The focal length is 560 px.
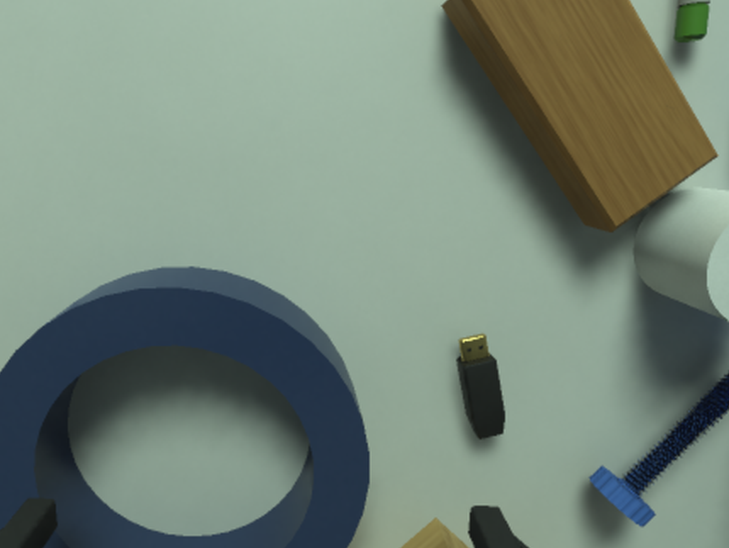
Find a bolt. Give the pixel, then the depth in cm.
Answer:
(673, 447), 18.2 cm

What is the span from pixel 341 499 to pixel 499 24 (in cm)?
13.0

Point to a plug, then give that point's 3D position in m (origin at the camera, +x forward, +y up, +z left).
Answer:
[480, 387], at (0.173, -0.034, -0.034)

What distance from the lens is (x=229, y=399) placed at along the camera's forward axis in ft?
0.564

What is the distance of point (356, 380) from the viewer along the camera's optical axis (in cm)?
17.6

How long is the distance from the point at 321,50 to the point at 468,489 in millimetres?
144

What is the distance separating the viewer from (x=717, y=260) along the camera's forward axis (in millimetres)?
148

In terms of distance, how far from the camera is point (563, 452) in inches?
7.53

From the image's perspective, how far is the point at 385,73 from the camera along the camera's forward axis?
6.15 inches

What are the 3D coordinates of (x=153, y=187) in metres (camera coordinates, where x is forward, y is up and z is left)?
(0.154, 0.024, 0.060)

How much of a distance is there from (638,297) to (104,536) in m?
0.179

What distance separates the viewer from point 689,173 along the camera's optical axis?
15.6 centimetres

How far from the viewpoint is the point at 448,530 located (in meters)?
0.191

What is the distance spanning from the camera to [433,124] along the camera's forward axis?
0.529ft

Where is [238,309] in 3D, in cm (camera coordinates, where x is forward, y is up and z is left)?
(14.1, -0.9, 3.2)
